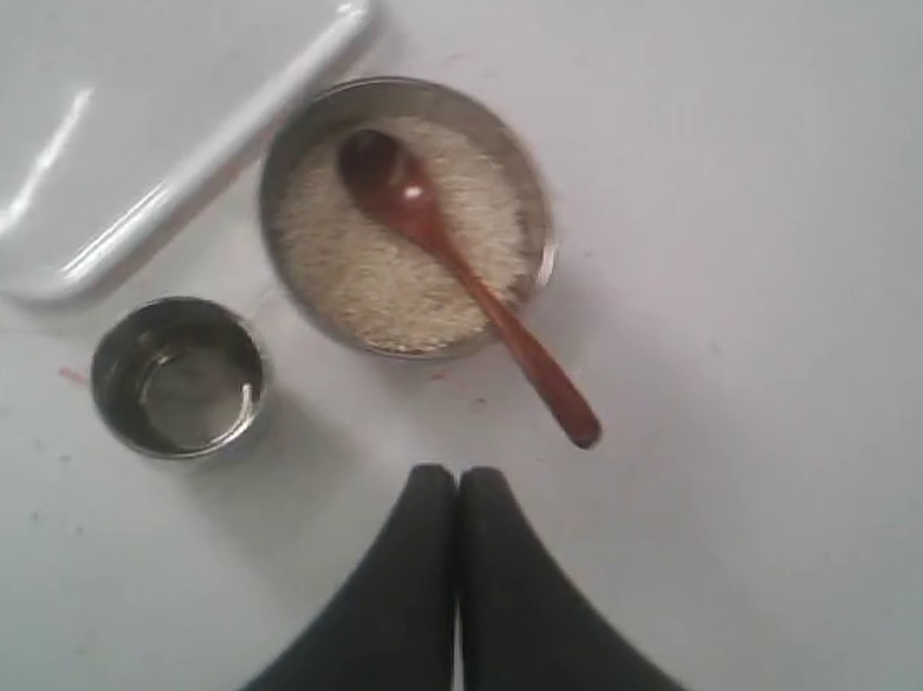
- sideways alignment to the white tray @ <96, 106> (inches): 7 left
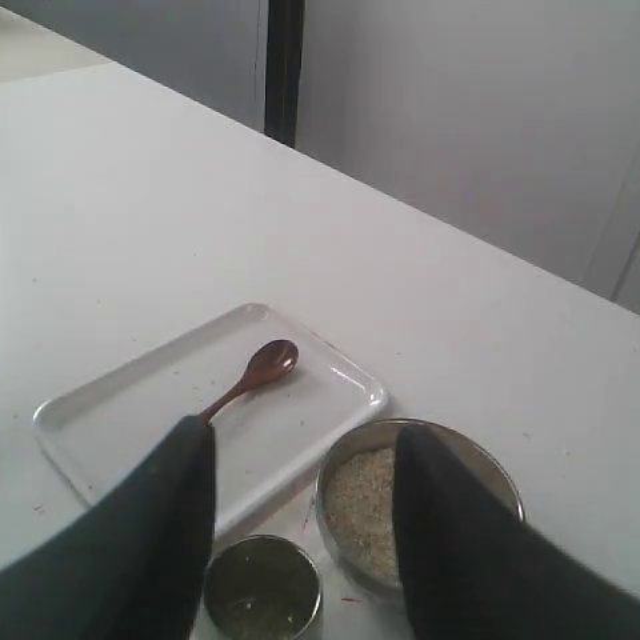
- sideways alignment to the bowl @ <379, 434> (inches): 2 right
